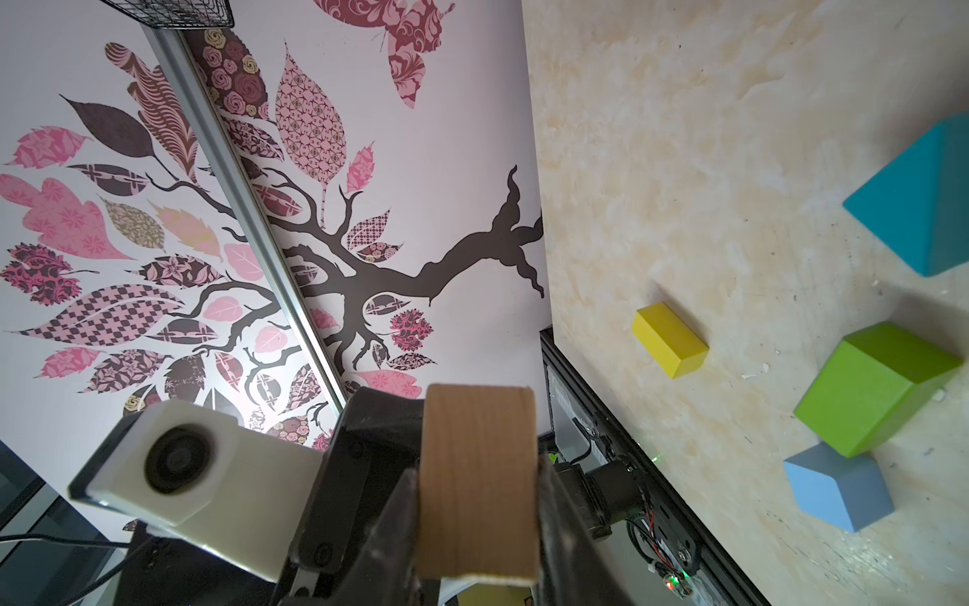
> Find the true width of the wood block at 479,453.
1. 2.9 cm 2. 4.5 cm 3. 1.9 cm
1
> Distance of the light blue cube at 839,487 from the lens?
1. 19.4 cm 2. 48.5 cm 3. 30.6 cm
1
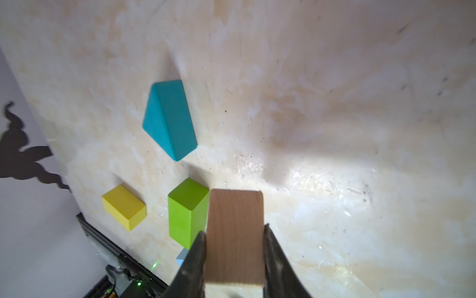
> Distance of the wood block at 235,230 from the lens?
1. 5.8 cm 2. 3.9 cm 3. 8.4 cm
3
